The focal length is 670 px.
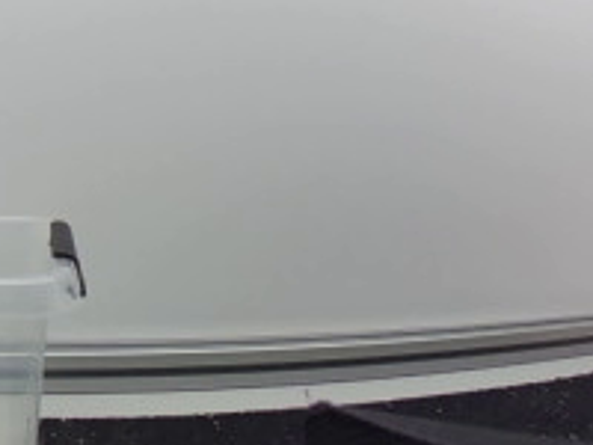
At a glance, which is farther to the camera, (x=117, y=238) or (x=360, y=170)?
(x=360, y=170)

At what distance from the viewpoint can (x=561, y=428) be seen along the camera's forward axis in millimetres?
539

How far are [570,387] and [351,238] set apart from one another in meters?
0.28

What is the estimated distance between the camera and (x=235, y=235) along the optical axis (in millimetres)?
646

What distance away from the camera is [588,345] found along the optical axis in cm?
78.7

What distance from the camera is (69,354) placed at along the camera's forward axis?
1.860 ft

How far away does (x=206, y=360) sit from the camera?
61.0cm

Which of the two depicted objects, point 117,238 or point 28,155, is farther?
point 117,238

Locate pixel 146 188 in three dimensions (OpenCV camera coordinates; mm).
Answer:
(-137, -32, 608)

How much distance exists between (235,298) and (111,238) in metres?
0.14

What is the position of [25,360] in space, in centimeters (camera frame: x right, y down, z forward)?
(-12.0, 6.3, 28.0)

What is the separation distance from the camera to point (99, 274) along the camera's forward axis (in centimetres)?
60.5

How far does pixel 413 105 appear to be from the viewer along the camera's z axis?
692mm

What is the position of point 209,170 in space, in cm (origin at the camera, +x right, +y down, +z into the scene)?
(-8.1, -4.9, 62.6)

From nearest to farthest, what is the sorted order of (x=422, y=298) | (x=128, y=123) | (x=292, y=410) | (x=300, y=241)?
1. (x=292, y=410)
2. (x=128, y=123)
3. (x=300, y=241)
4. (x=422, y=298)

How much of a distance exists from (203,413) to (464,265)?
0.36 m

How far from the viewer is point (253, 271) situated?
0.66 m

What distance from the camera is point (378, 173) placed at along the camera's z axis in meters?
0.69

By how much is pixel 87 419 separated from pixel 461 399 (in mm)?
333

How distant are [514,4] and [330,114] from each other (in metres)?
0.27

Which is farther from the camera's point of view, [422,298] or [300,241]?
[422,298]

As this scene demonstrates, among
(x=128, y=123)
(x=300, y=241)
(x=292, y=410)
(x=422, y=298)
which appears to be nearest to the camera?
(x=292, y=410)

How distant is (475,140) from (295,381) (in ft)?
1.06
